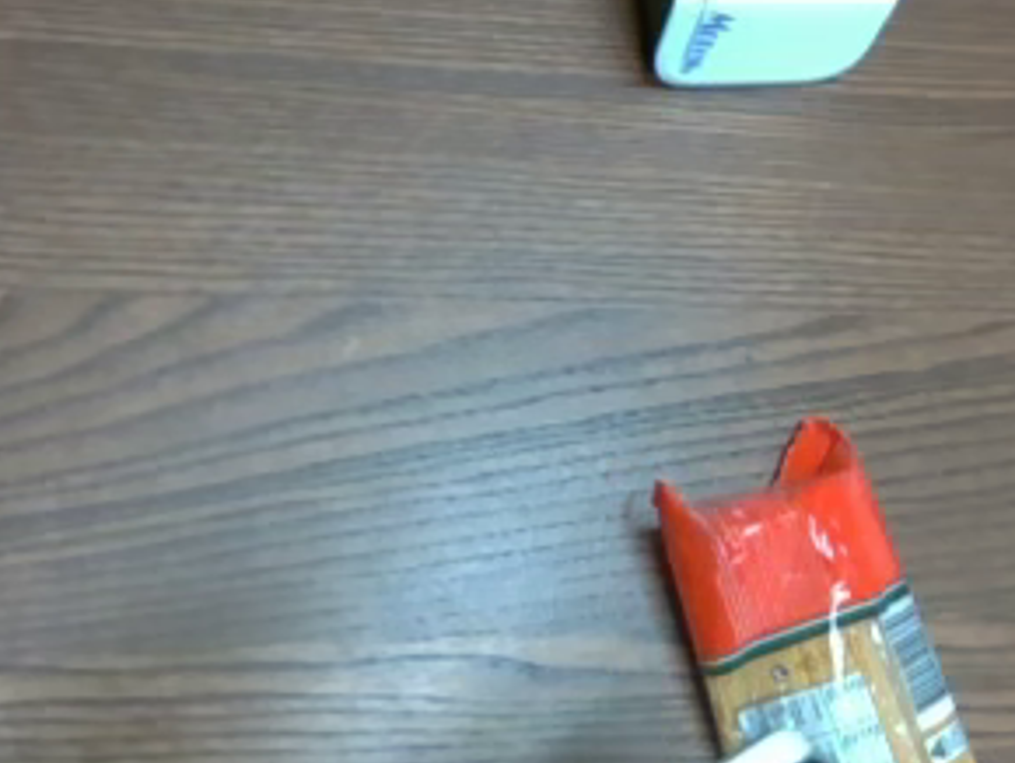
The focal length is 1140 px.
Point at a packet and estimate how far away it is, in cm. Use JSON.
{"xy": [803, 621], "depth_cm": 39.3}
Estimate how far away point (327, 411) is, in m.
0.39
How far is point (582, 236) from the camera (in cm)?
42.4
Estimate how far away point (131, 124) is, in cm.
38.8
